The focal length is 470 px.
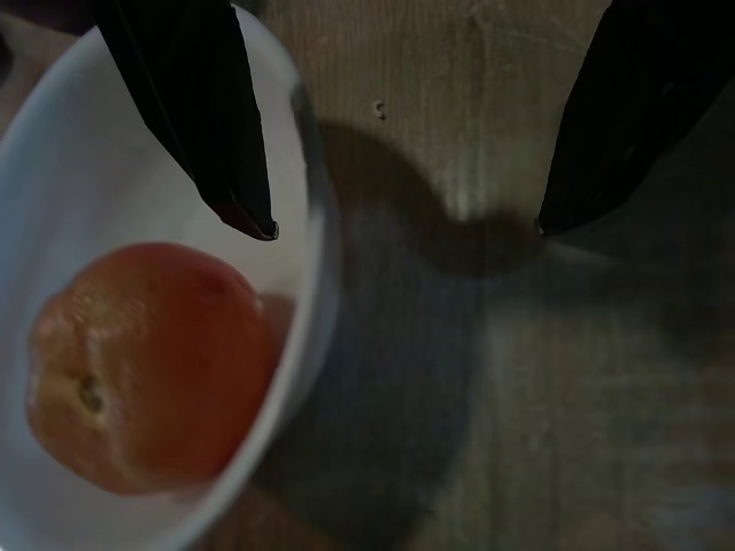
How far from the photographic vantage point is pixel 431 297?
0.374ft

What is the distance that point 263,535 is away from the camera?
11.9cm

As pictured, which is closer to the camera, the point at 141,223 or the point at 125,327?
the point at 125,327

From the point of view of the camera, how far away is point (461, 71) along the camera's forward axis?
0.125 metres

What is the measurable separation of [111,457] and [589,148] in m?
0.115

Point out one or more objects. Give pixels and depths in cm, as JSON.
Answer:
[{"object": "white bowl", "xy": [151, 379], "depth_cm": 9.9}]

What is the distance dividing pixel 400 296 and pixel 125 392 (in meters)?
0.065

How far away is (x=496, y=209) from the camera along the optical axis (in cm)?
11.4

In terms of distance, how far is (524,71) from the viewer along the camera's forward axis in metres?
0.118

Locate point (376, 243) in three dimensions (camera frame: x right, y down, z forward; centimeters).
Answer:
(0.2, -0.7, 12.3)

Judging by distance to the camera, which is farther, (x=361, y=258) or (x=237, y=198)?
(x=361, y=258)

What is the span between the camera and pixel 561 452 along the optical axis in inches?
3.72

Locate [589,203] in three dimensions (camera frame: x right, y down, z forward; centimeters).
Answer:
(4.3, -1.3, 8.9)

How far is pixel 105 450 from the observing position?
100mm

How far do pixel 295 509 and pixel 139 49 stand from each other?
107mm

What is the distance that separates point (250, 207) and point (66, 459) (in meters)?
0.075

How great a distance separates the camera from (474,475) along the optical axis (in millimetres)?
102
